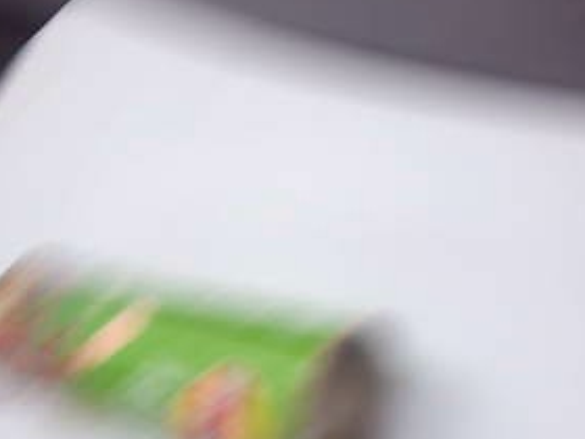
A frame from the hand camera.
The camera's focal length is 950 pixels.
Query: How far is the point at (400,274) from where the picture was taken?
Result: 44.3 centimetres
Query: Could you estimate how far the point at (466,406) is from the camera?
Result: 39.4 centimetres
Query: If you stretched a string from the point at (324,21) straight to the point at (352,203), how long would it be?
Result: 93.7 centimetres
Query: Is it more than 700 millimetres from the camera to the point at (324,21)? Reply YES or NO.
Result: YES
